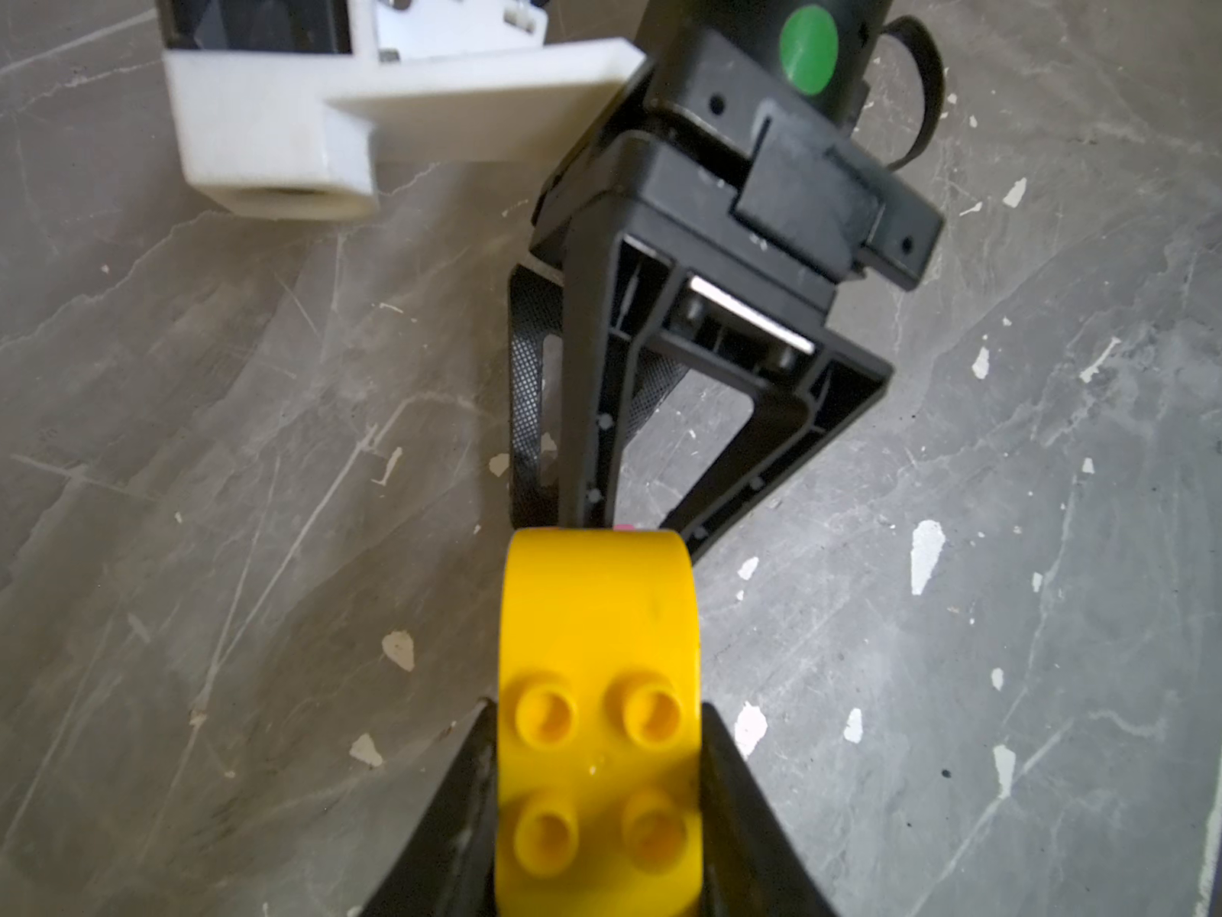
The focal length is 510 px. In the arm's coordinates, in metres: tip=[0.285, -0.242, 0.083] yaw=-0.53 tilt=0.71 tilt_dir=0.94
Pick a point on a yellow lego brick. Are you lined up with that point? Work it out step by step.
Yellow lego brick: at (600, 848)
Where the gripper would land if lowered straight down: (587, 733)
Gap right in the image ≈ 0.001 m
Gap up in the image ≈ -0.009 m
Image right, in the arm's axes = (cos(yaw), sin(yaw)) = (cos(-0.53), sin(-0.53)) = (0.863, -0.506)
Image up, in the arm's axes = (-sin(yaw), cos(yaw)) = (0.506, 0.863)
Move = gap right × image right + gap up × image up = 0.001 × (0.863, -0.506) + (-0.009) × (0.506, 0.863) = (-0.004, -0.008) m
New position = tip + move = (0.285, -0.242) + (-0.004, -0.008) = (0.281, -0.250) m
Length of the move = √((-0.004)² + (-0.008)²) = 0.009 m
Lined up (within 0.02 m)? 0.009 < 0.02, so yes
